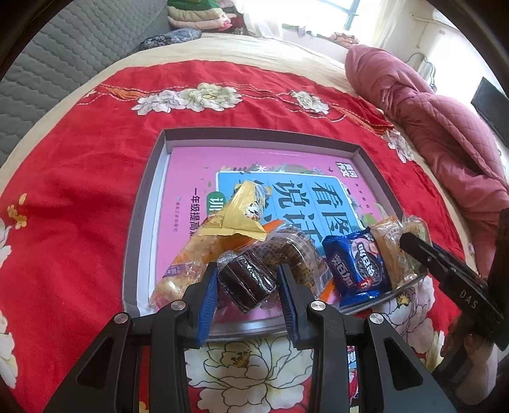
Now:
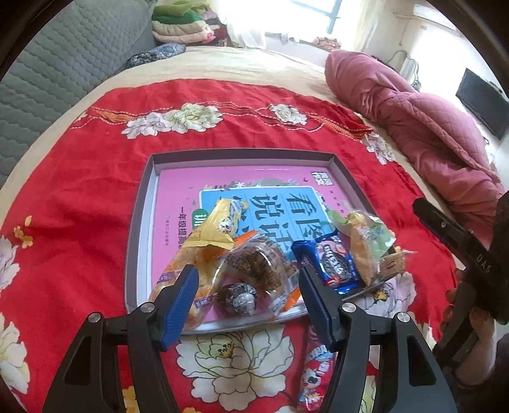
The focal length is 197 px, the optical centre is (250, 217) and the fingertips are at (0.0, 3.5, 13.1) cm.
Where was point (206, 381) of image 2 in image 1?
[215, 391]
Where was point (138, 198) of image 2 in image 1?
[145, 176]
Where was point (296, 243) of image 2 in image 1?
[328, 238]
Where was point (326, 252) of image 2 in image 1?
[360, 251]
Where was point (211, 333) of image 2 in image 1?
[225, 339]
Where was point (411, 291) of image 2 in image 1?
[431, 297]
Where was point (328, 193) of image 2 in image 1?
[353, 186]
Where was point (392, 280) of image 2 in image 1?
[414, 285]
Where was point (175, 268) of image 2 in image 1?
[186, 260]
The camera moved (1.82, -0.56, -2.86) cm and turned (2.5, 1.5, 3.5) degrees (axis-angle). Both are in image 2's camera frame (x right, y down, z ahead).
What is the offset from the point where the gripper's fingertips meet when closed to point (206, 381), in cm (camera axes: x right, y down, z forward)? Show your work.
Match in image 1: (215, 391)
Lens distortion: too large to triangulate
Depth ~ 12.6 cm
Right of the camera ~ -3.9 cm
Down from the camera ~ 14.5 cm
Offset = (right, down, depth) - fingertips = (-3.9, 14.5, 12.6) - (0.0, 3.5, 13.1) = (-3.9, 11.0, -0.5) cm
Would closing now pinch that exact spot? no
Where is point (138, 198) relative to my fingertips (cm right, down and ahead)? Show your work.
Match in image 1: (145, 176)
Lens distortion: too large to triangulate
Depth ~ 19.3 cm
Right of the camera ~ -12.5 cm
Down from the camera ~ -2.2 cm
Offset = (right, down, depth) - fingertips = (-12.5, -2.2, 19.3) - (0.0, 3.5, 13.1) = (-12.5, -5.7, 6.2) cm
Would closing now pinch that exact spot? no
